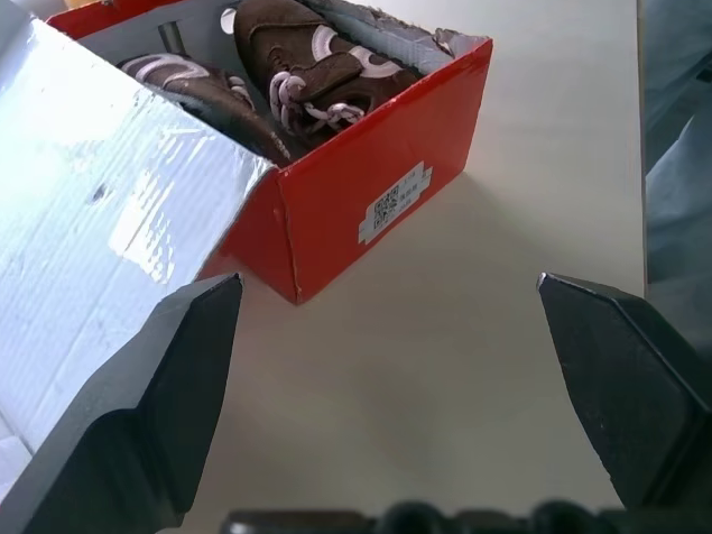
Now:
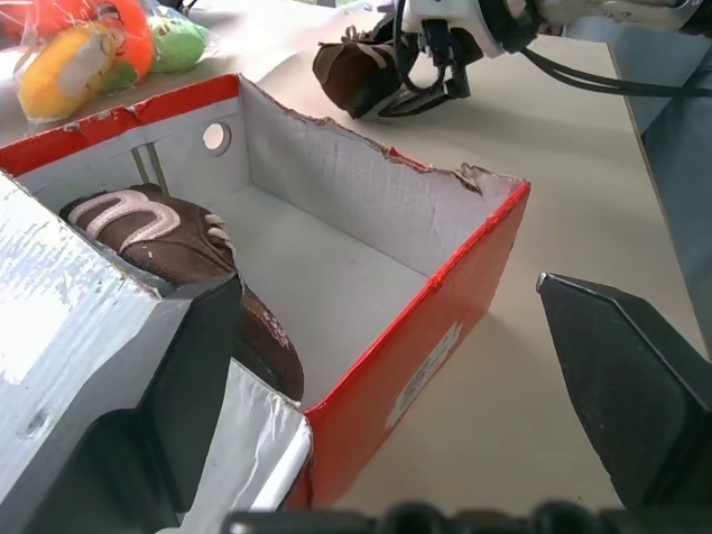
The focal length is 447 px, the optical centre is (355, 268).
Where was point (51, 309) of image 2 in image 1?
[103, 121]
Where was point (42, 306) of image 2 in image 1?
[97, 120]
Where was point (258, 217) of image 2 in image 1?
hidden
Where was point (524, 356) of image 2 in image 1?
[490, 208]
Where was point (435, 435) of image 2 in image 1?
[405, 260]
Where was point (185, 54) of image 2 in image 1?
out of view
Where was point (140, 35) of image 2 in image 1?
out of view
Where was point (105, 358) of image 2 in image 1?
[144, 147]
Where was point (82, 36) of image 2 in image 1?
out of view
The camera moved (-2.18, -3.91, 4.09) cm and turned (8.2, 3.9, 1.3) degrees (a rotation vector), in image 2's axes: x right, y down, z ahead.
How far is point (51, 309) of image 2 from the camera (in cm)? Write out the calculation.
Same point in image 1: (103, 121)
Lens distortion: small
Without the rotation = (103, 121) rotated by (-8.2, -3.9, -1.3) degrees = (69, 191)
Parallax in y = 191 - 309 = -118 px
Pixels from centre = 191 - 268 = -77 px
Depth = (focal length * move down - pixels from centre * move ahead) / parallax = (447 * (-3.91) - (-77) * 4.09) / (-118) = (-1747.77 - (-314.93)) / (-118) = -1432.84 / (-118) = 12.1 cm
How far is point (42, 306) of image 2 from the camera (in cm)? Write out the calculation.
Same point in image 1: (97, 120)
Lens distortion: small
Without the rotation = (97, 120) rotated by (-8.2, -3.9, -1.3) degrees = (62, 190)
Parallax in y = 190 - 306 = -116 px
Pixels from centre = 190 - 268 = -78 px
Depth = (focal length * move down - pixels from centre * move ahead) / parallax = (447 * (-3.91) - (-78) * 4.09) / (-116) = (-1747.77 - (-319.02)) / (-116) = -1428.75 / (-116) = 12.3 cm
